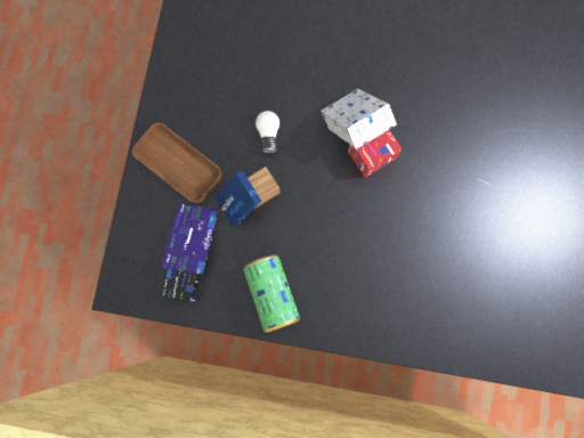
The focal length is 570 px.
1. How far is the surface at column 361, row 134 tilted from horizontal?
40°.
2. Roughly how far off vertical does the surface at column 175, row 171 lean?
90°.
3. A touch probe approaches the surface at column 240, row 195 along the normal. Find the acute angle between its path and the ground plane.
40°.
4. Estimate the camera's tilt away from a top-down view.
10°.
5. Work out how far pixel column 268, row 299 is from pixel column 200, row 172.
11.0 inches.
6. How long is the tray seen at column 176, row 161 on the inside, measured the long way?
6.3 inches.
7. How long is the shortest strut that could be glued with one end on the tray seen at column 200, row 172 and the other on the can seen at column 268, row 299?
5.9 inches.
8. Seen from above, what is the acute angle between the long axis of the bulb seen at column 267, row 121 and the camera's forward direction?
1°.
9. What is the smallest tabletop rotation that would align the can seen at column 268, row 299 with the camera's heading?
14°.
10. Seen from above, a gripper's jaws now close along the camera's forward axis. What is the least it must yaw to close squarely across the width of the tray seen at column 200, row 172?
38°.
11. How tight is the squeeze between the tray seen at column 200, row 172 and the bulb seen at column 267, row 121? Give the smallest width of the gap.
3.4 inches.
